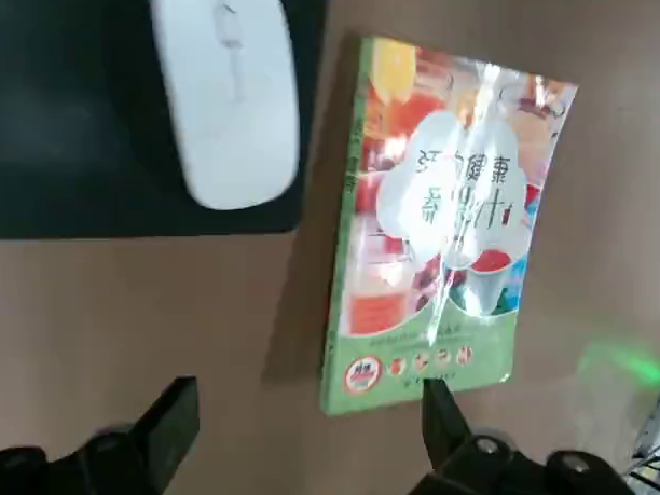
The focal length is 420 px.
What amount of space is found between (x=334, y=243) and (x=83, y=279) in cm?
14.4

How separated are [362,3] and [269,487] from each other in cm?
34.8

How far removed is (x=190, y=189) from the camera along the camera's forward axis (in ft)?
0.655

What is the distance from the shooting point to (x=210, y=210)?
224 millimetres

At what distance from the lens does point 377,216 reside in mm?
265

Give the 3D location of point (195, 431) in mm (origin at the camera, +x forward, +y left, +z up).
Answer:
(138, 45, -61)

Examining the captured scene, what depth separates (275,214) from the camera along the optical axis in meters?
0.243

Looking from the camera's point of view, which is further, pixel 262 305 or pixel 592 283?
pixel 592 283

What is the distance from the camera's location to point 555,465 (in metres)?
0.092

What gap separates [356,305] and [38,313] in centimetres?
17.6

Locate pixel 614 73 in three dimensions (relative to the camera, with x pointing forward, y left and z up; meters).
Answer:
(0.339, -0.234, 0.143)

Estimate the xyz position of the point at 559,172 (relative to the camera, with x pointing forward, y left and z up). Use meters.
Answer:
(0.355, -0.197, 0.065)

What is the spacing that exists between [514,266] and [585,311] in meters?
0.195

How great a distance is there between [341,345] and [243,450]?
4.46 inches

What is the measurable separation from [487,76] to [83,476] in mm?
283

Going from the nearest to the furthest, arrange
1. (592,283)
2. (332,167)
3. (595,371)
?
(332,167), (592,283), (595,371)

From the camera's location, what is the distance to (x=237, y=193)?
0.690 feet

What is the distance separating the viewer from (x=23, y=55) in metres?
0.168

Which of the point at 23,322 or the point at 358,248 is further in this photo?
the point at 358,248

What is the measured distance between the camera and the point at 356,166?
248 millimetres

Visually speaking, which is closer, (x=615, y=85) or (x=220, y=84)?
(x=220, y=84)

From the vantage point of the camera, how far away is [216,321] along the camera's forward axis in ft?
0.836

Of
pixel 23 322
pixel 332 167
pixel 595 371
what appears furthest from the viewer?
pixel 595 371
